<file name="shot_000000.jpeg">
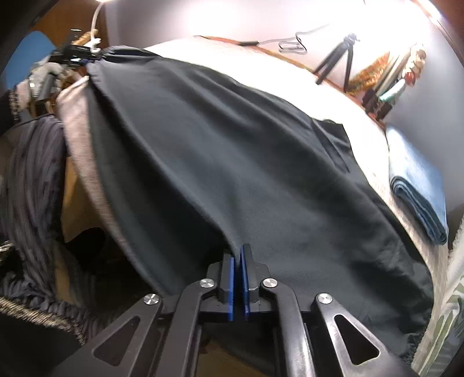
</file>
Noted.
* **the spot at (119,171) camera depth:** 12.4 cm.
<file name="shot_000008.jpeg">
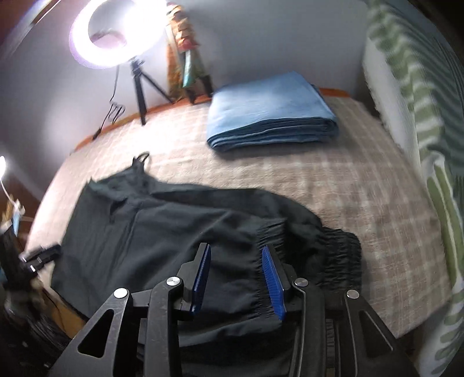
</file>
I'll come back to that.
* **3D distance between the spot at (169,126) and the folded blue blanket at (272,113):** 27.6 cm.
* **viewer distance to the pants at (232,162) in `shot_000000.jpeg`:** 15.7 cm.
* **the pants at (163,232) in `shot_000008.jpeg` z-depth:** 22.6 cm.
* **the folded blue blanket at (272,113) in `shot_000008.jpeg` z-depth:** 29.9 cm.
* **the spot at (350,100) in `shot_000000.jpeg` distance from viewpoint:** 36.8 cm.
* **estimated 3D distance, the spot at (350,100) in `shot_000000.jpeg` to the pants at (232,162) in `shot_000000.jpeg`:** 47.4 cm.
